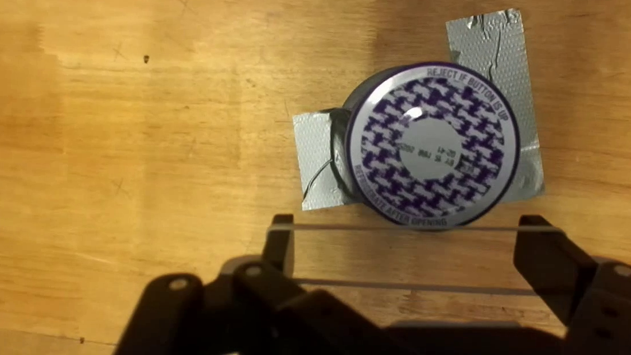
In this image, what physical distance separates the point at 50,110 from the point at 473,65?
320 millimetres

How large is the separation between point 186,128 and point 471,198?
228 millimetres

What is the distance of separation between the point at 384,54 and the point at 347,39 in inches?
1.09

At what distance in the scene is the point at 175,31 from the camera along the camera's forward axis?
0.31 metres

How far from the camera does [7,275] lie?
361 mm

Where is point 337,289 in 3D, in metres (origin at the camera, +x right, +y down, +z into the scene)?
(0.016, 0.084, 0.316)

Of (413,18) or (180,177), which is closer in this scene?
(413,18)

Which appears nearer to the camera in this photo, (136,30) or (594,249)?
(594,249)

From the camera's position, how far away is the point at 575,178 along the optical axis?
280mm

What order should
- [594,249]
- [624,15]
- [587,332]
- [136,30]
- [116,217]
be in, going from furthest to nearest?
[116,217], [136,30], [594,249], [624,15], [587,332]

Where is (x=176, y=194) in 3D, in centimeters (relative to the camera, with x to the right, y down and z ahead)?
(-10.7, 1.3, 32.8)

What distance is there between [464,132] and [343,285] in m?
0.19

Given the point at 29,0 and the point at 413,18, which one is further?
the point at 29,0

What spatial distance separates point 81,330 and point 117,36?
240mm

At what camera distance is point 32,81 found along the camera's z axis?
1.098 feet

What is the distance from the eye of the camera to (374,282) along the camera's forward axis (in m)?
0.31

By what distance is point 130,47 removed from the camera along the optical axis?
1.044 feet

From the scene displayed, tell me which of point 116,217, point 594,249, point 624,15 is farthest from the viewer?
point 116,217

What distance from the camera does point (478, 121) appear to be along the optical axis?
15.5cm

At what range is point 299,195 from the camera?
0.31 meters

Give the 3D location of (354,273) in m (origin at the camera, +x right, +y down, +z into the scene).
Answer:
(0.029, 0.071, 0.313)

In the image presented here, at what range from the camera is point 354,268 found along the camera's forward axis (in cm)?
31.3
